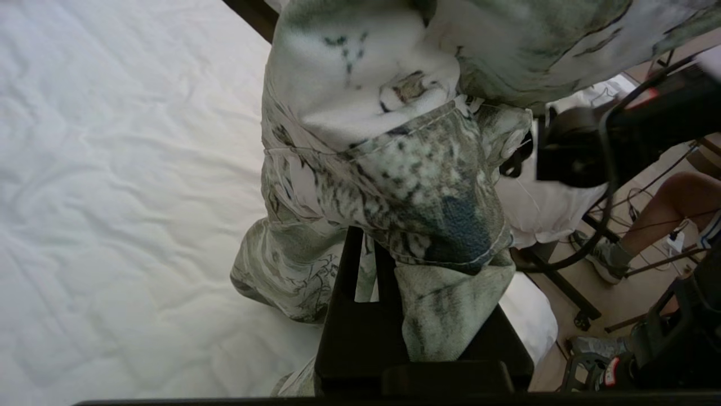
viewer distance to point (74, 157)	0.509 m
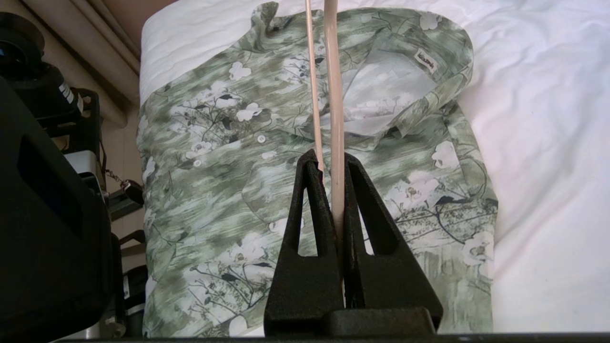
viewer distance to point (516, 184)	0.321 m
